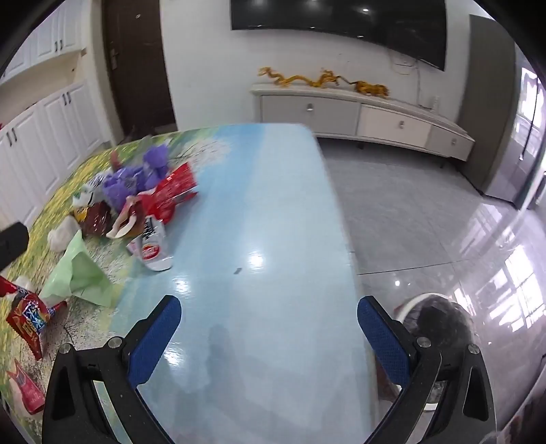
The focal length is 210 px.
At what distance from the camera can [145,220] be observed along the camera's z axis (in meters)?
0.173

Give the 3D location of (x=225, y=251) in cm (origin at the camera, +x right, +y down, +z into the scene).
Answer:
(-3.9, 1.2, 17.8)

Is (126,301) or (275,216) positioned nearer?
(126,301)

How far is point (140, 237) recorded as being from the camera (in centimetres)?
17.4

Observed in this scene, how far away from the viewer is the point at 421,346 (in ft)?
0.191

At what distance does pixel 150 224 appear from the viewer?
170 mm

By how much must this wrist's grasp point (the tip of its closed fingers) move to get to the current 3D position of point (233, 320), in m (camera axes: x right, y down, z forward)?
(-0.027, 0.022, 0.011)

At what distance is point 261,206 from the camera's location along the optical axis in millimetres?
214

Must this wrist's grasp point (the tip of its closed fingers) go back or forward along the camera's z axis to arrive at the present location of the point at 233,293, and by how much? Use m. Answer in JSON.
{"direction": "forward", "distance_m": 0.025}

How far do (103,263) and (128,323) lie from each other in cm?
8.3

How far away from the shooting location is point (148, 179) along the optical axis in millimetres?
206

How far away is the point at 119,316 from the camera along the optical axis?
135 millimetres

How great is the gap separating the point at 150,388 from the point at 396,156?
170.7cm

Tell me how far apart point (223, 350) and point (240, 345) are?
0.013m

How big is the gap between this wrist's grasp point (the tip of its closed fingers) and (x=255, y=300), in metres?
0.025

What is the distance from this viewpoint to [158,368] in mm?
113

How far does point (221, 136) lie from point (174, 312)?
32.3cm

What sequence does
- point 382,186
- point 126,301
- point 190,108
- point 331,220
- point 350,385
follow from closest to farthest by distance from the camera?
point 350,385 → point 126,301 → point 331,220 → point 382,186 → point 190,108

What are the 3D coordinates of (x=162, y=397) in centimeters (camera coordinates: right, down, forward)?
(-7.3, 10.9, 9.9)

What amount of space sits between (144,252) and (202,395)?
128 millimetres

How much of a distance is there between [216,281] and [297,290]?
64 mm

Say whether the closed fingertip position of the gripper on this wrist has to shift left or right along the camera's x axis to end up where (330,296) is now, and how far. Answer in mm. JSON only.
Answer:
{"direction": "right", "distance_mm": 45}

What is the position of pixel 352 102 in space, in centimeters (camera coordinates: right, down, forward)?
(47.4, -78.2, 95.7)

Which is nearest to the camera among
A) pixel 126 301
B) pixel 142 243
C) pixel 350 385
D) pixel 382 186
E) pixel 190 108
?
pixel 350 385

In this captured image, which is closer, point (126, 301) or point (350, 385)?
point (350, 385)

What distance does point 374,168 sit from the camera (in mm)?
1129

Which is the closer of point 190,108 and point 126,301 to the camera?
point 126,301
